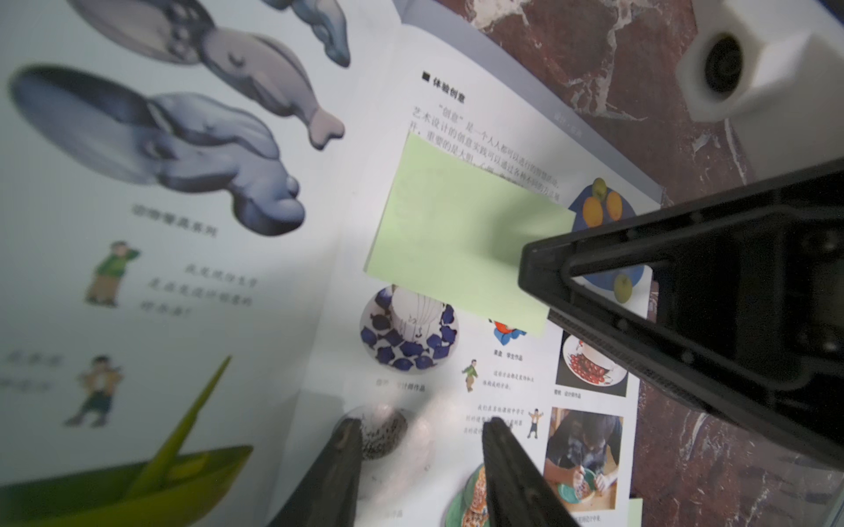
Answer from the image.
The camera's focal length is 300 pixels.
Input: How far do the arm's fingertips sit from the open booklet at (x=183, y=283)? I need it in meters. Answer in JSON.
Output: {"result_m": 0.080}
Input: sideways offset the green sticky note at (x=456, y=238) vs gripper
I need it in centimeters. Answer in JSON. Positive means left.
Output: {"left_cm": -1.4}
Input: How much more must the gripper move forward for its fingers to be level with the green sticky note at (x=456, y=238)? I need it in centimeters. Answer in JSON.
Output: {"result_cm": 4.7}
